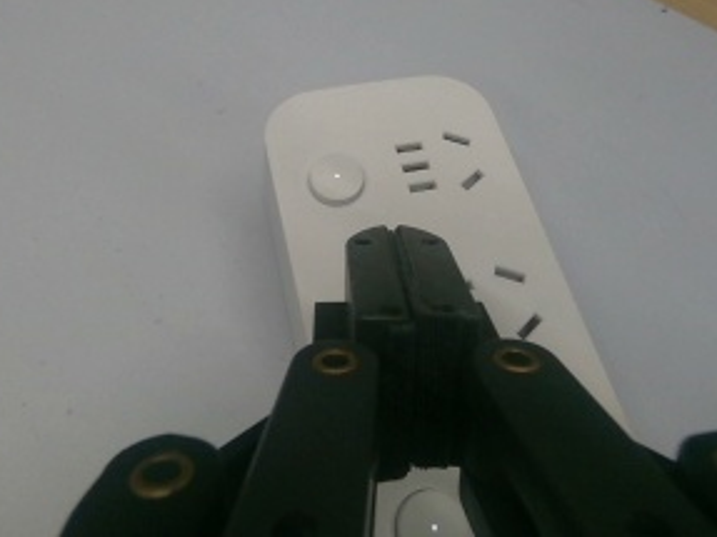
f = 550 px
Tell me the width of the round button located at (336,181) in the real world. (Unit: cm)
1.4 cm.
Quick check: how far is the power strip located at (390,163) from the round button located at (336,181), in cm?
1.7 cm.
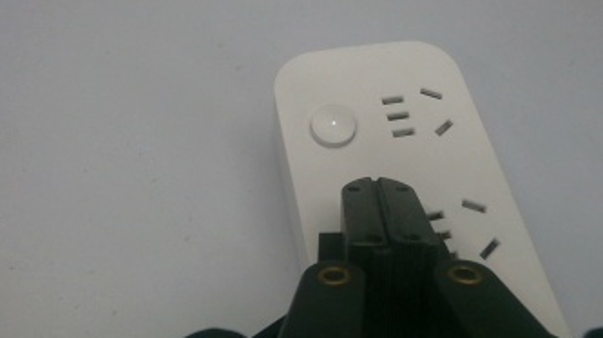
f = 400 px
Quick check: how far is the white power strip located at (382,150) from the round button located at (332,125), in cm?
1.8 cm.
